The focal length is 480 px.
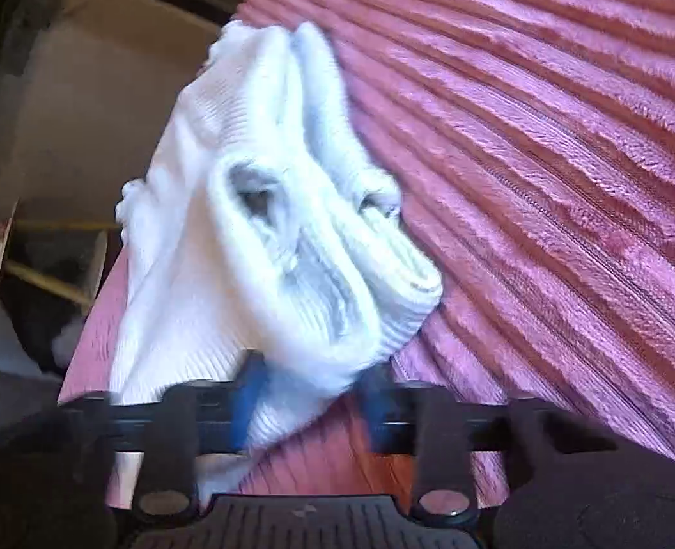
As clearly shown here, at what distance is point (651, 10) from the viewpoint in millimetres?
119

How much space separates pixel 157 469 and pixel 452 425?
2.02 inches

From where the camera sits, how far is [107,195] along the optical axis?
1868mm

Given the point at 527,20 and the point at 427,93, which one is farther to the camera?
the point at 427,93

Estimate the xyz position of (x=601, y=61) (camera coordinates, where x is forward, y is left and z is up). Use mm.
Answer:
(135, -93, 72)

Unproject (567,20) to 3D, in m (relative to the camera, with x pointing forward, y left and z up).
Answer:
(0.146, -0.088, 0.093)

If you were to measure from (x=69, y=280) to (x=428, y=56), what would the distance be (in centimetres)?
210.7

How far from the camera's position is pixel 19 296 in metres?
1.733

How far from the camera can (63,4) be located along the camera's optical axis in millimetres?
1261

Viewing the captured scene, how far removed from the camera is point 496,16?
6.83 inches

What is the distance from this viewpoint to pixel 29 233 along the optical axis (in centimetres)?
178.3

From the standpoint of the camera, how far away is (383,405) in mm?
98

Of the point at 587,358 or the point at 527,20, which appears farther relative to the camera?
the point at 527,20

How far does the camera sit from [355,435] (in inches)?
7.51

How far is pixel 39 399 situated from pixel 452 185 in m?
3.148

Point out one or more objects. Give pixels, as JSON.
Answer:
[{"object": "garment", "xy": [291, 228]}]

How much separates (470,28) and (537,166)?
0.255ft

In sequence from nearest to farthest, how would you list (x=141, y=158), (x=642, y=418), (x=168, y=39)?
(x=642, y=418) < (x=168, y=39) < (x=141, y=158)
